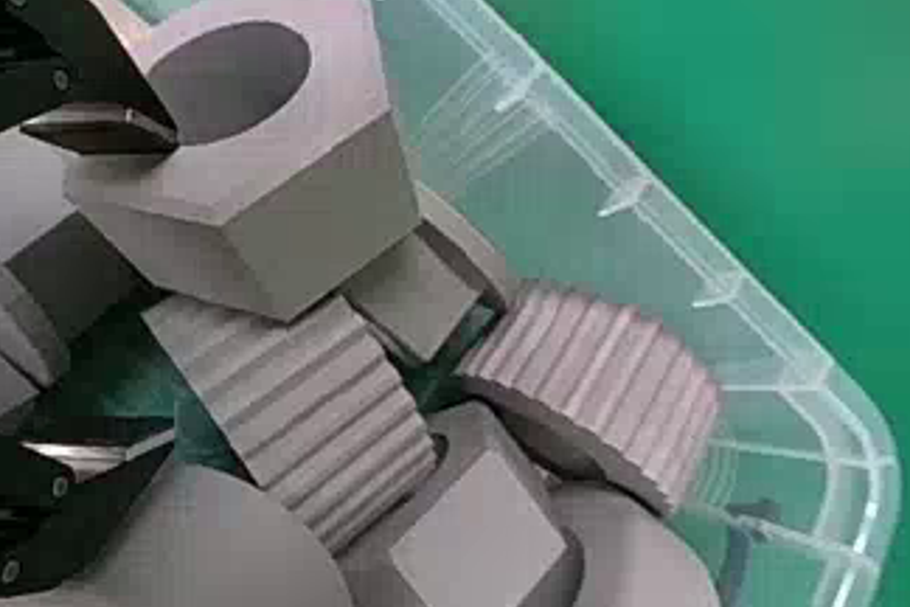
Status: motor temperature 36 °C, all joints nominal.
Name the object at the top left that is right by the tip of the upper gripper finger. A grey hex nut-shaped part
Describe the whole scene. A clear plastic bin holding a jumble of grey parts sits on a green surface. The parts include a hexagonal piece with a round hole, ridged gear-like pieces and some smooth rounded ones. Two dark gripper fingers reach in from the left edge.
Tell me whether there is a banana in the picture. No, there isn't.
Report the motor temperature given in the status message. 36 °C
Set the gripper width for the object located at 321,212: how wide is it? Give it in millimeters. No need to be exact. 95
